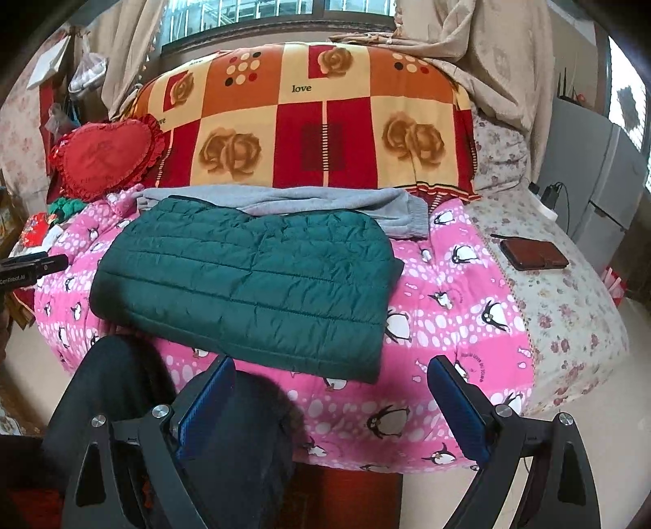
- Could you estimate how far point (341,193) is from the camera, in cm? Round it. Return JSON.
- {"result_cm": 59}
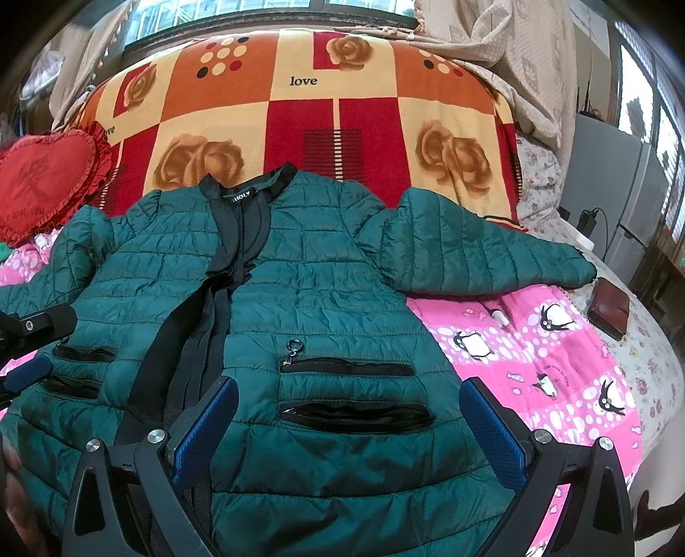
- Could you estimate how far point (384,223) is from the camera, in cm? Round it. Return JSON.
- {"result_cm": 37}
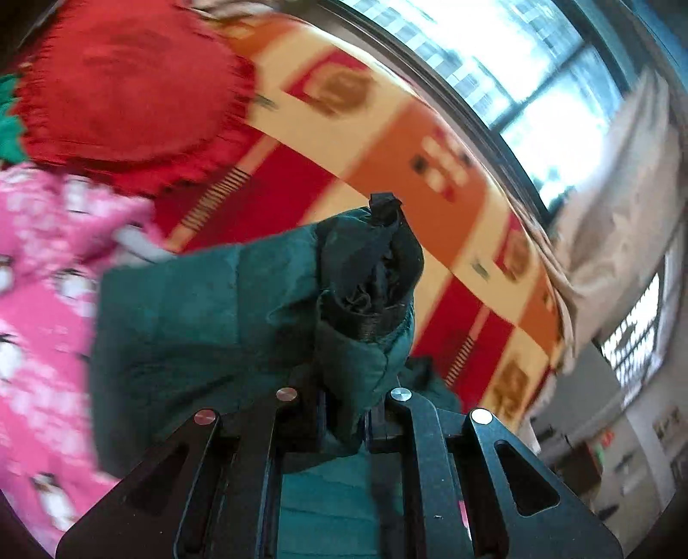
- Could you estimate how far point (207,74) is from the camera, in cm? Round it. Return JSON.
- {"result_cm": 26}
